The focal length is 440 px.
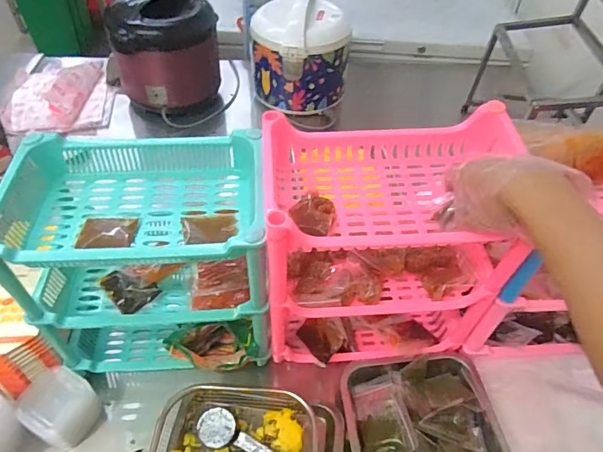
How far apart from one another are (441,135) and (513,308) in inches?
9.91

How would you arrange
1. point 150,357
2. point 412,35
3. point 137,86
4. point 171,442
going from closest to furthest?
point 171,442
point 150,357
point 137,86
point 412,35

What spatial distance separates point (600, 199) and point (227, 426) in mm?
611

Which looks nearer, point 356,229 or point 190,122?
point 356,229

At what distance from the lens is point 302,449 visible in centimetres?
61.2

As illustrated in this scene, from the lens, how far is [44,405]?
1.985 ft

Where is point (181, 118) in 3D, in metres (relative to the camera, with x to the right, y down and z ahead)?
(-0.324, -0.290, 1.195)

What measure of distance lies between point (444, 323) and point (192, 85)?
0.856 meters

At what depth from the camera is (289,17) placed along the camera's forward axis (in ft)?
3.426

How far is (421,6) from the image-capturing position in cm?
179.8

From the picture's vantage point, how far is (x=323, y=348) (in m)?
0.689

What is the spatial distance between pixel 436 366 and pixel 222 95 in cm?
93.1

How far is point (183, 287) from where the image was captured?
64.6 centimetres

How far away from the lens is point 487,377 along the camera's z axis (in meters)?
0.716

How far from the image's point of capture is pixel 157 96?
3.685 feet

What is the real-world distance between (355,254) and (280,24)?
0.663 m

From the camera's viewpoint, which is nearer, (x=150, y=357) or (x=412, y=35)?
(x=150, y=357)

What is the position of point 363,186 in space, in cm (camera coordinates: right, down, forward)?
(7.8, -5.0, 56.0)

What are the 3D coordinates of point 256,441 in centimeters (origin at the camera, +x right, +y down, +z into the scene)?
(-6.4, 30.9, 63.6)

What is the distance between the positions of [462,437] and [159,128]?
1054 millimetres

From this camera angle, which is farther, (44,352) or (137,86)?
(137,86)

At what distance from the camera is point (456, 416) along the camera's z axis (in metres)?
0.644

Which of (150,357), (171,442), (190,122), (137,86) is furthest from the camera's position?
(190,122)
